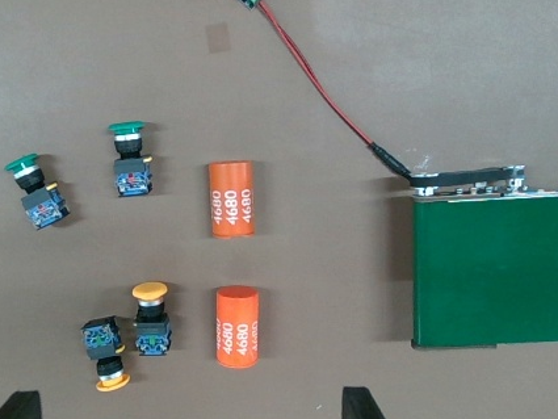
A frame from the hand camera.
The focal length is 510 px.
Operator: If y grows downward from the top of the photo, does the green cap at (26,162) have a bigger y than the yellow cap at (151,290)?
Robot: no
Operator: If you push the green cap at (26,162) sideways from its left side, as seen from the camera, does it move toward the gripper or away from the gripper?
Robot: toward the gripper
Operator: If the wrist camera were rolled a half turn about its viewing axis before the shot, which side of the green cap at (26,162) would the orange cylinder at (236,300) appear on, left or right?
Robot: left
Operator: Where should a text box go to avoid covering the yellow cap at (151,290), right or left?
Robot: right
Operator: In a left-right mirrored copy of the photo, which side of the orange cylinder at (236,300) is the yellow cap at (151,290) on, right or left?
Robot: right
